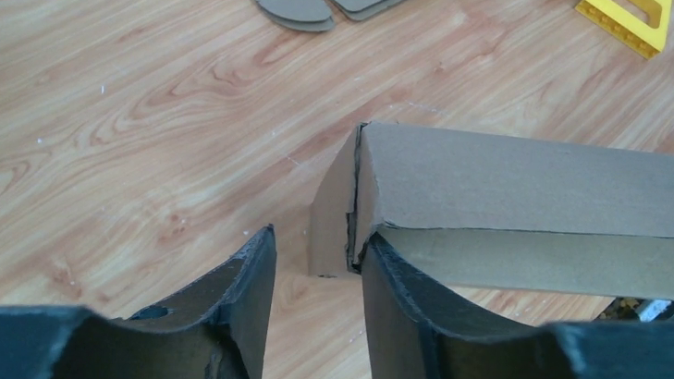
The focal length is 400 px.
**Question:** Please say distance from gripper finger tip until the cardboard at (509, 213).
[A] 7 cm
[B] 3 cm
**Answer:** [A]

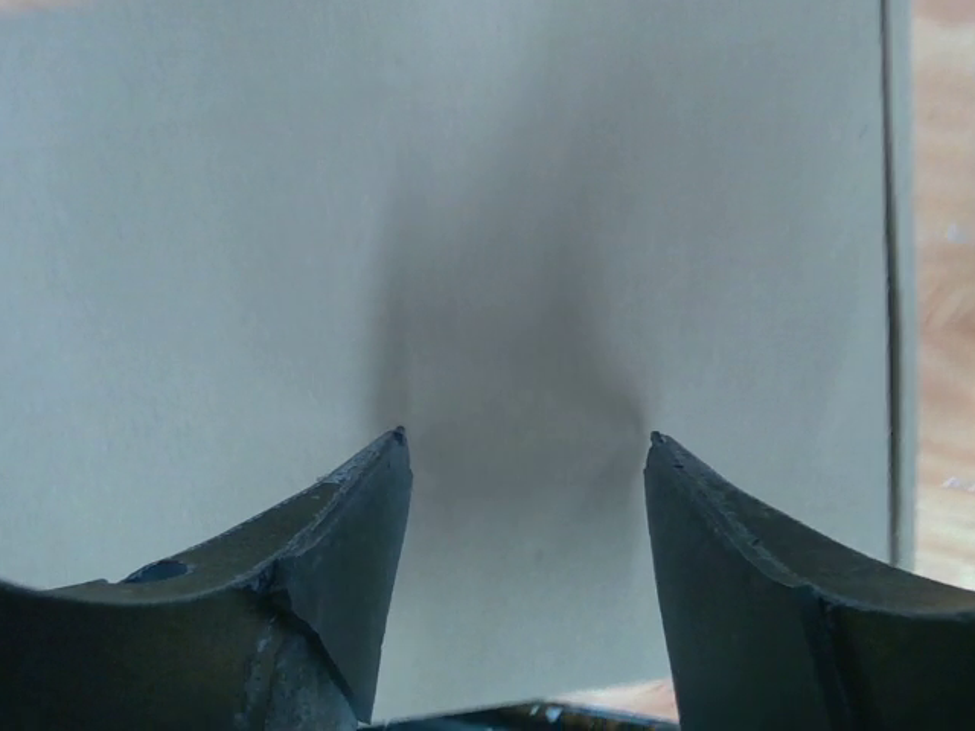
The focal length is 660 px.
**Question:** Please say distance from gripper finger tip until the cardboard at (276, 227).
[A] 20 cm
[B] 11 cm
**Answer:** [B]

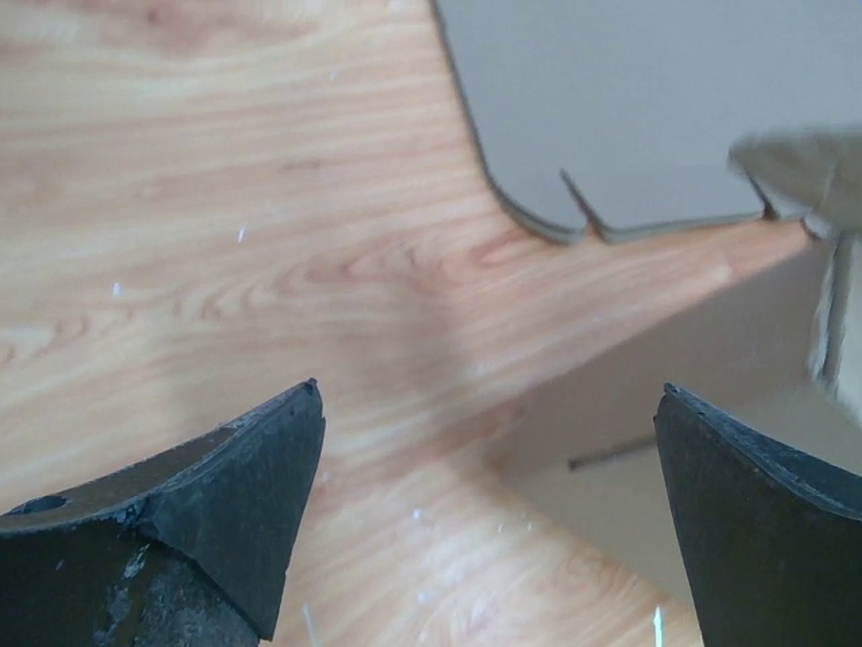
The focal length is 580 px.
**Question:** Please say distance from gripper finger tip until the cardboard at (617, 88).
[A] 22 cm
[B] 38 cm
[C] 7 cm
[D] 13 cm
**Answer:** [B]

